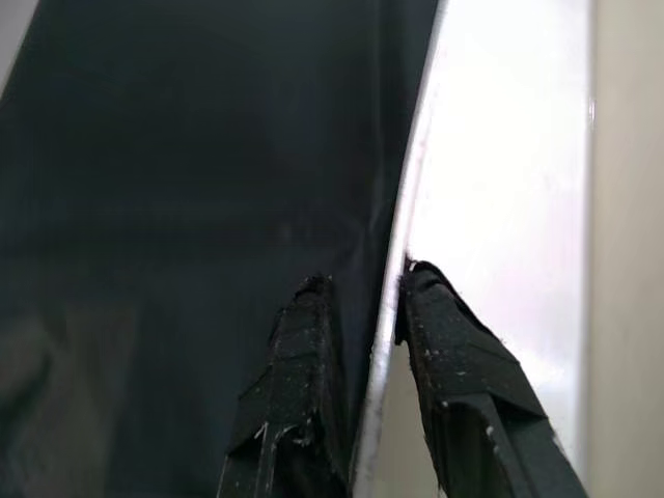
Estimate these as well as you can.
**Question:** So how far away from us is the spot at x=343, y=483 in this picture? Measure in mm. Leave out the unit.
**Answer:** 65

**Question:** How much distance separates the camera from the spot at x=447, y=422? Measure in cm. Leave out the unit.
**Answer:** 6.2

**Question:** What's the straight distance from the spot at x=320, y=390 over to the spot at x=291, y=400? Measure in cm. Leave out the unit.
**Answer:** 0.5

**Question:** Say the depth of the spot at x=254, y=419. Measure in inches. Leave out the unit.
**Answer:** 2.5

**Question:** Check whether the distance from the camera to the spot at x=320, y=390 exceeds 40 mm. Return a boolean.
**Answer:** True

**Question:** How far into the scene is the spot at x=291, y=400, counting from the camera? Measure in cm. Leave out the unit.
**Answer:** 6.2

